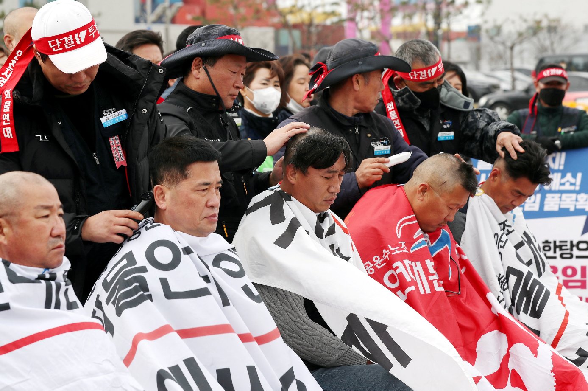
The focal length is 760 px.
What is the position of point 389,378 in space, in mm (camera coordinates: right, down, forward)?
(371, 709, 2946)

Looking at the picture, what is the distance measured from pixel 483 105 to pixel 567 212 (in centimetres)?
1464

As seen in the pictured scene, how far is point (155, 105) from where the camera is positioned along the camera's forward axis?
10.1 ft

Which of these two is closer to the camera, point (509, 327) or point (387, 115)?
point (509, 327)

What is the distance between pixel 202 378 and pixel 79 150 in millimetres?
1023

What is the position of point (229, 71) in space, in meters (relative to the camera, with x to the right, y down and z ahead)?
(-0.28, -0.54, 3.32)

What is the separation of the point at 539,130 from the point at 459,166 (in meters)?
2.73

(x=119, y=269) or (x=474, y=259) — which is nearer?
(x=119, y=269)

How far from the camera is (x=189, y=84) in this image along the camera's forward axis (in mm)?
3354

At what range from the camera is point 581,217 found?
5.31 meters

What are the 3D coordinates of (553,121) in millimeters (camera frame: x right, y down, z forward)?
(1999, -570, 5897)

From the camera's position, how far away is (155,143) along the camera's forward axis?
9.94 ft

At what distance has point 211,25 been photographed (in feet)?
11.4

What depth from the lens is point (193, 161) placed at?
271cm

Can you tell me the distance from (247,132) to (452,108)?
139cm

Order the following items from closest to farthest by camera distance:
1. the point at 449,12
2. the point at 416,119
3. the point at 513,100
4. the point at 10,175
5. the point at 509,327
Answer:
the point at 10,175 < the point at 509,327 < the point at 416,119 < the point at 513,100 < the point at 449,12

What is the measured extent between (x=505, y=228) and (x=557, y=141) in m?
1.46

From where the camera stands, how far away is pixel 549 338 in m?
3.83

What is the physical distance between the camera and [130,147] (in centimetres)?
294

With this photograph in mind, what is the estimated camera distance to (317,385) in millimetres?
2686

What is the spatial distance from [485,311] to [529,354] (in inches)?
11.5

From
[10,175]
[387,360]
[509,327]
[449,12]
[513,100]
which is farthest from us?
[449,12]

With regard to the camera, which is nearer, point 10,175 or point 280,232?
point 10,175
